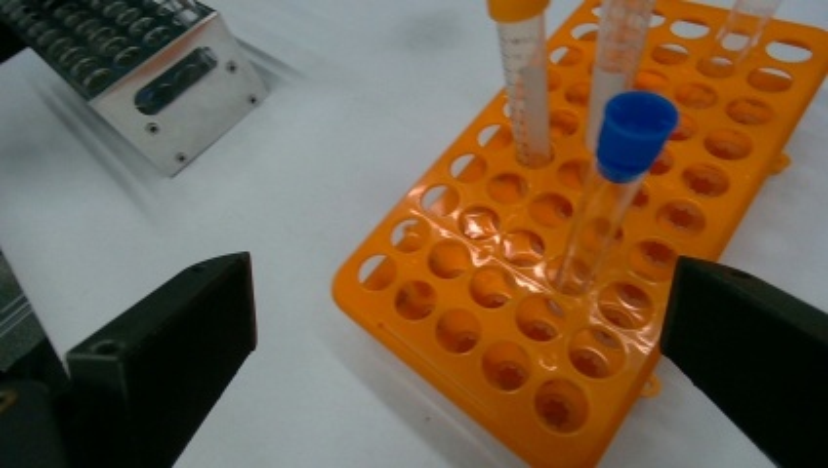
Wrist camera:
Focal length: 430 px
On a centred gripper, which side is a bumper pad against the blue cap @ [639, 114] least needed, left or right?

Left.

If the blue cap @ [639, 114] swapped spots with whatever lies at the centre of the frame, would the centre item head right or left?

Right.

